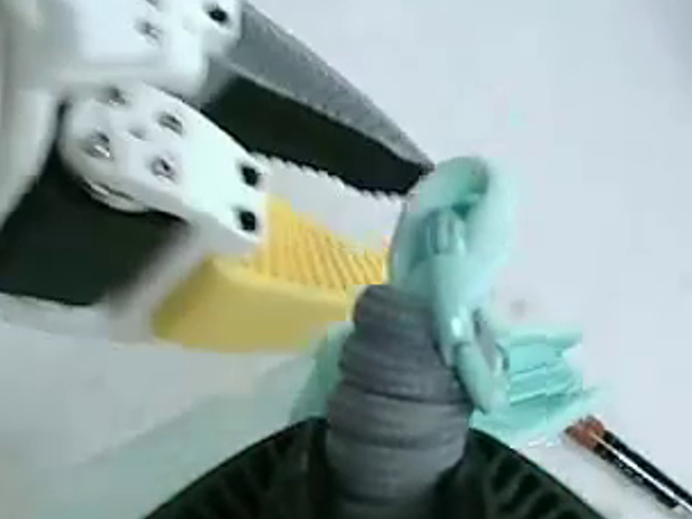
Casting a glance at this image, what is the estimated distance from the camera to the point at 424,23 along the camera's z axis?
518 mm

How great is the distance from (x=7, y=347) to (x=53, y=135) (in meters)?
0.237

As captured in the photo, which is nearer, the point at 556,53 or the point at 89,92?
the point at 89,92

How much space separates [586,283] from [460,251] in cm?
35.4

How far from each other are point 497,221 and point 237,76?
0.095 metres

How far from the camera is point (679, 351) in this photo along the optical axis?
453 mm

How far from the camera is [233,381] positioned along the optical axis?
1.288ft

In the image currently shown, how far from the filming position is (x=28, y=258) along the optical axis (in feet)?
0.547

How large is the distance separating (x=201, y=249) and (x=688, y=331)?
0.342 m

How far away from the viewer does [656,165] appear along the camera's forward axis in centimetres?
51.0

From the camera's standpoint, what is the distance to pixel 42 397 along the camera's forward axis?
370 mm

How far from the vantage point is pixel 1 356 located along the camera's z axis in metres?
0.373

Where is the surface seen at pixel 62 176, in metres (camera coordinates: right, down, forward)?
(-0.042, -0.012, 0.157)

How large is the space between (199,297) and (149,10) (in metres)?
0.048

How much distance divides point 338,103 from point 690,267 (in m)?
0.315

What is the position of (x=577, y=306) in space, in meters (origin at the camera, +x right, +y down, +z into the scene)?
(0.103, 0.021, 0.451)

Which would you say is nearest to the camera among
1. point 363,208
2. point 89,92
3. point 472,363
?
point 472,363

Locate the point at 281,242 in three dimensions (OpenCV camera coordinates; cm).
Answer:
(-1.2, -0.3, 18.7)

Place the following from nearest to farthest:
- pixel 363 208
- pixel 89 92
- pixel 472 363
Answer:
pixel 472 363 < pixel 89 92 < pixel 363 208

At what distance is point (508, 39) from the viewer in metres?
0.529

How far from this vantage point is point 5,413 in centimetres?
36.3

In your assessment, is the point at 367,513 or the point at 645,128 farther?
the point at 645,128

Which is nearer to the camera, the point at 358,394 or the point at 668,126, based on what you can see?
the point at 358,394
